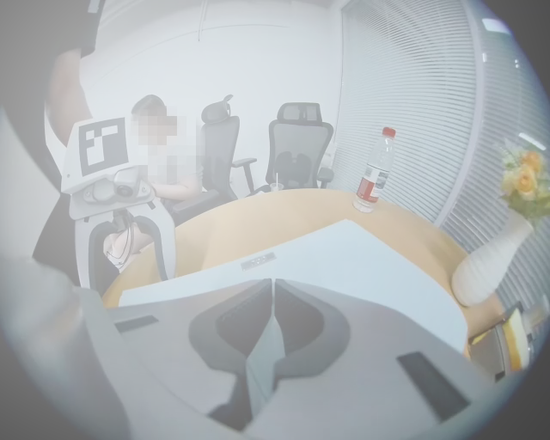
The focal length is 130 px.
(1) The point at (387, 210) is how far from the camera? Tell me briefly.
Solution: 0.364m from the camera.
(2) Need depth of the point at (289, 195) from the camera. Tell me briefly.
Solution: Somewhere near 0.393m.
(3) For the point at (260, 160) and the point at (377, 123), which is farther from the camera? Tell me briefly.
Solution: I'd go with the point at (260, 160).
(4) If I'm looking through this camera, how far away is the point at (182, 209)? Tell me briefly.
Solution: Depth: 0.504m.
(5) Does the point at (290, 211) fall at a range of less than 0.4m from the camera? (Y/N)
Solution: Y.
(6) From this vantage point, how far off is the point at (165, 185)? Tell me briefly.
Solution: I'd say 0.570m.
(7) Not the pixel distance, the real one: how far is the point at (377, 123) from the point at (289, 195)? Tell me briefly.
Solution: That's roughly 0.858m.
